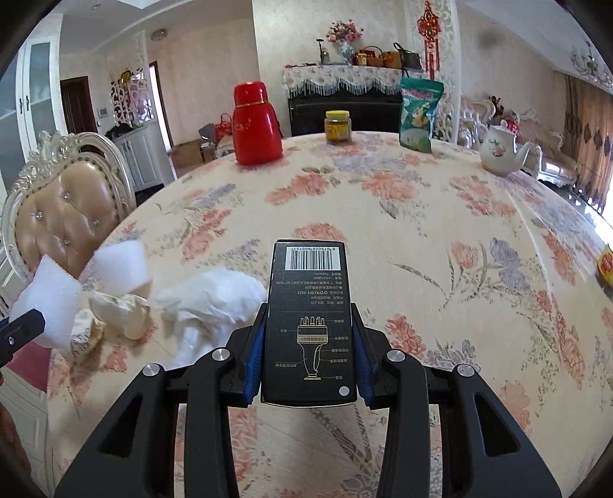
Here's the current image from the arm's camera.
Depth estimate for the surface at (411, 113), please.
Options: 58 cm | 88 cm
58 cm
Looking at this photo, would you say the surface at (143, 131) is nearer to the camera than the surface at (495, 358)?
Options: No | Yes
No
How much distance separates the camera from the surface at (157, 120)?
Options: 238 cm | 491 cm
238 cm
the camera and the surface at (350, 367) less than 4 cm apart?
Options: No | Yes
No
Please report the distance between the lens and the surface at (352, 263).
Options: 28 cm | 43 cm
28 cm
